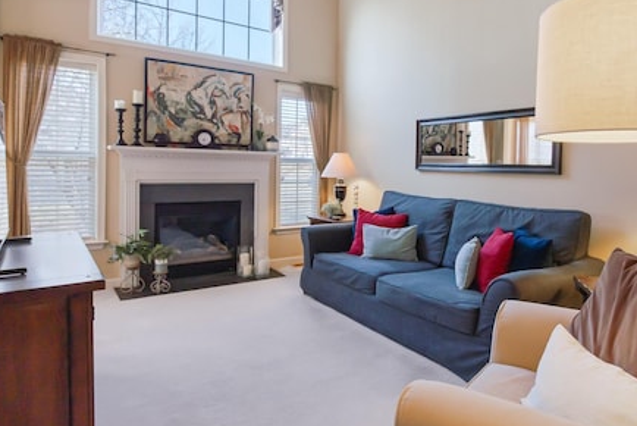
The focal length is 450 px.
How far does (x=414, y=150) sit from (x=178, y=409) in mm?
3072

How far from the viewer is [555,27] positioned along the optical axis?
92cm

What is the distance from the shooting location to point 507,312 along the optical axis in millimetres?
1801

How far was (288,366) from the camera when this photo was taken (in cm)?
284

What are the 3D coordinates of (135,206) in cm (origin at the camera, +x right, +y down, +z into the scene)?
(-173, -8, 461)

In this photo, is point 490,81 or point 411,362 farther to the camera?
point 490,81

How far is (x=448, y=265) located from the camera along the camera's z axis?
3487 millimetres

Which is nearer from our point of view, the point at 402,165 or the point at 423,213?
the point at 423,213

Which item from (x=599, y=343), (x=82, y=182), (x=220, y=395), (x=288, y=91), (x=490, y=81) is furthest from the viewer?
(x=288, y=91)

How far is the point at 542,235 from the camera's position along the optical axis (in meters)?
2.89

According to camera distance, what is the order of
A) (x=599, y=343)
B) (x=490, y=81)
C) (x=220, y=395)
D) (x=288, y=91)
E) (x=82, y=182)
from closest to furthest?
(x=599, y=343), (x=220, y=395), (x=490, y=81), (x=82, y=182), (x=288, y=91)

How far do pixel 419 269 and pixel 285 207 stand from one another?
2.43 metres

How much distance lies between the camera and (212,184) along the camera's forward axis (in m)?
5.00

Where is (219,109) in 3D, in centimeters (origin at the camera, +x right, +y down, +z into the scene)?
(-104, -113, 498)

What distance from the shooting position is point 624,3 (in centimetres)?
81

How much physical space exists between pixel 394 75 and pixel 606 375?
158 inches

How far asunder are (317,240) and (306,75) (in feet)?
7.75

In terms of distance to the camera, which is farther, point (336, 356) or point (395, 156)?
point (395, 156)

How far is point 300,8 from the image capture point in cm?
536

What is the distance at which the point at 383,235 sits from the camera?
3.77 metres

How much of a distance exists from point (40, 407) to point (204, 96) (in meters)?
3.74

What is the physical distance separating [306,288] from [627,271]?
3087 millimetres

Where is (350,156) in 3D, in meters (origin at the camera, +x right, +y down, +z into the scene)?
(0.40, -0.69, 5.39)
